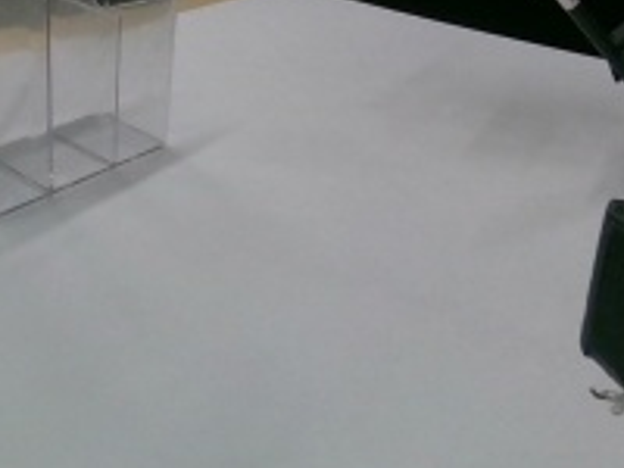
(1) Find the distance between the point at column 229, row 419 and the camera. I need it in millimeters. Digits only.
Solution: 217
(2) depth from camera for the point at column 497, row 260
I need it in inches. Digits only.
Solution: 12.8
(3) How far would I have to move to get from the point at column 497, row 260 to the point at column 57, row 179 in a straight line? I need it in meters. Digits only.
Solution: 0.205
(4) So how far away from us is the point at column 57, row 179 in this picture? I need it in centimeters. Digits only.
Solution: 30.3
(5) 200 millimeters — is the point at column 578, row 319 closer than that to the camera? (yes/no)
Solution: No.
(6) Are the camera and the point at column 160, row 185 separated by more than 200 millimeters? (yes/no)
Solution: Yes.
